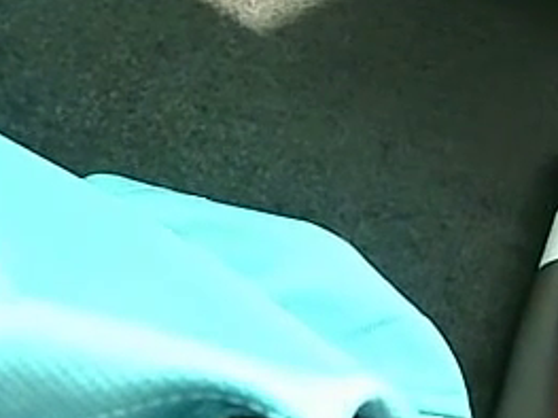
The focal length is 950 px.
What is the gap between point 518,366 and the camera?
0.911ft

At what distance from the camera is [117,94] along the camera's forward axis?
0.294 meters

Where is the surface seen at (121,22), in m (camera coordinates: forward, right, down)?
(0.304, -0.047, -0.056)

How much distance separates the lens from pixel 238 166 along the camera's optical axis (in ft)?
0.965

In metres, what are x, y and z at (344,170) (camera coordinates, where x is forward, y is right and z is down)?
(0.303, 0.021, -0.012)

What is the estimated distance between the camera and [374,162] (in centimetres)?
30.7

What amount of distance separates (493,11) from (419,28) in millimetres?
33

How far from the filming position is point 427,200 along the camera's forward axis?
306mm

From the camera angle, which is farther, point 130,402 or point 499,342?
point 499,342

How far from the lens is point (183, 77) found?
302 mm

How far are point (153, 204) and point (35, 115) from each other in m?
0.048

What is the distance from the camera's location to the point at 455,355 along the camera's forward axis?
0.286 m

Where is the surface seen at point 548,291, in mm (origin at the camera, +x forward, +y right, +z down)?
(284, 82, 25)

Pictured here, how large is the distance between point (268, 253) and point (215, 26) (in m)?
0.094

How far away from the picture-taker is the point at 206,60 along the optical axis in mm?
307

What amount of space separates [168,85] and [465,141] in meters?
0.099

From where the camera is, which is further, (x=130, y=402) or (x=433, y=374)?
(x=433, y=374)

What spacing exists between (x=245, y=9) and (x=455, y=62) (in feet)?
0.244

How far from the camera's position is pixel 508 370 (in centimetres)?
28.2

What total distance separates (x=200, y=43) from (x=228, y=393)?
0.643ft
